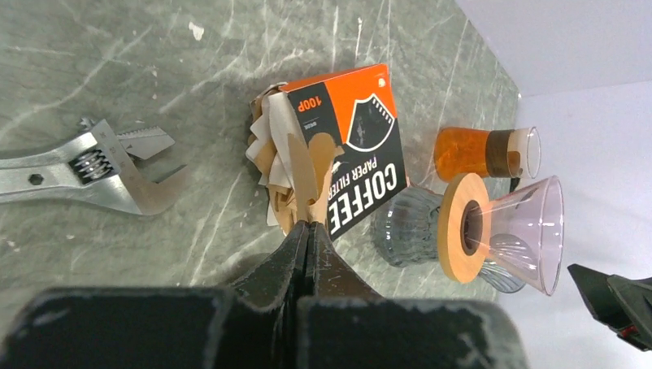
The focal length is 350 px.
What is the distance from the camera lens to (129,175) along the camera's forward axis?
0.22m

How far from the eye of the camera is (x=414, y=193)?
1.359 ft

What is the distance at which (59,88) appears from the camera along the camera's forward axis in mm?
205

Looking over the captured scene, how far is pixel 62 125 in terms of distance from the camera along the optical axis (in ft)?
0.68

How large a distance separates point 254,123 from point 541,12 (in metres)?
0.57

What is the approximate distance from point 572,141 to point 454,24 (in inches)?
17.77

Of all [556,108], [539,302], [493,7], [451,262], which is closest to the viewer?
[451,262]

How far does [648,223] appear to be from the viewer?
0.69m

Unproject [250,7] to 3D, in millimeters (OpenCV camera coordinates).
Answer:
(-64, -150, 297)

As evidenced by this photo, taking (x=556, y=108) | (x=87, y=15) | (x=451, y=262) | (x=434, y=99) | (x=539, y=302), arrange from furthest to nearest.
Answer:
1. (x=556, y=108)
2. (x=539, y=302)
3. (x=434, y=99)
4. (x=451, y=262)
5. (x=87, y=15)

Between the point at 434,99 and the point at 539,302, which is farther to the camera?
the point at 539,302

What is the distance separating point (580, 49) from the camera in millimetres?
664

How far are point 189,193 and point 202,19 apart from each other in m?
0.13

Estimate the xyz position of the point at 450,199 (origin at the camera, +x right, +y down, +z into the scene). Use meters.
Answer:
(0.123, 0.015, 0.347)

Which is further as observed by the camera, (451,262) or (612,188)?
(612,188)

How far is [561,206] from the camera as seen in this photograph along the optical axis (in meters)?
0.34

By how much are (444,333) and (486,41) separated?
77.5 cm

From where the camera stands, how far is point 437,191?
553 millimetres

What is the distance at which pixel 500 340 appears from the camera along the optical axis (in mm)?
31

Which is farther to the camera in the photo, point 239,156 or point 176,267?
point 239,156

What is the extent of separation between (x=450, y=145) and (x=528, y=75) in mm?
414

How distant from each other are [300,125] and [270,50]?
0.09 meters

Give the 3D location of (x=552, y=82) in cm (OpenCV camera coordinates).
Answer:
(52.0, -23.4, 80.0)
